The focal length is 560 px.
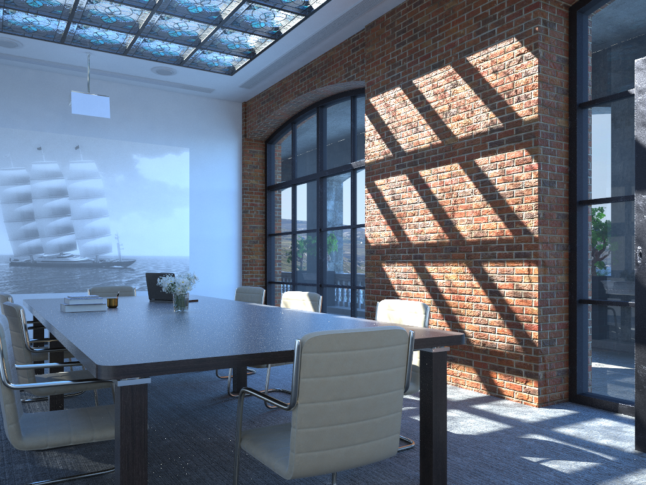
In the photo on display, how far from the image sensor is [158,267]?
9044 millimetres

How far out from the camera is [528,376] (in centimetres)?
465

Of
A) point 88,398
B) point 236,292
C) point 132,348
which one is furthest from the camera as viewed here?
point 236,292

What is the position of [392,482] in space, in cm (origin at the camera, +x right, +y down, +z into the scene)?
(37, 117, 301)

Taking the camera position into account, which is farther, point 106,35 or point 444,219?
point 106,35

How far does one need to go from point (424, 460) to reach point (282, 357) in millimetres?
1115

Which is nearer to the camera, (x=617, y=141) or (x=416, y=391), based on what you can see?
(x=416, y=391)

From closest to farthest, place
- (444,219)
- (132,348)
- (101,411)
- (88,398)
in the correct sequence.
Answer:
(132,348), (101,411), (88,398), (444,219)

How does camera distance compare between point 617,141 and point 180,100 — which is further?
point 180,100

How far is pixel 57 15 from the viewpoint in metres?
6.39

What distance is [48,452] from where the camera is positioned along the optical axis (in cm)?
348

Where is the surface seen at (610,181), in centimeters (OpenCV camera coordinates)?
(234, -67, 453)

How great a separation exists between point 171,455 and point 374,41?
16.7ft

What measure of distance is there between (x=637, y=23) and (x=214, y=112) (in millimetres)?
6774

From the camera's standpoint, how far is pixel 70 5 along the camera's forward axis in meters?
6.16

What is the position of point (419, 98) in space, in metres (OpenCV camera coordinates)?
(1.00, -1.73, 5.81)

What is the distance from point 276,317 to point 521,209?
7.70ft

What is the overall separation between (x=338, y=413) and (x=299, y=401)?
0.17 metres

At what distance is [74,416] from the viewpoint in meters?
2.82

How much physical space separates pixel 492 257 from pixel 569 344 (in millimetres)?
973

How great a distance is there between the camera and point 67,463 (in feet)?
10.8

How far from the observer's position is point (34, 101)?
8.12 metres

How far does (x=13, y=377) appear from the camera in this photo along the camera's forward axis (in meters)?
2.74
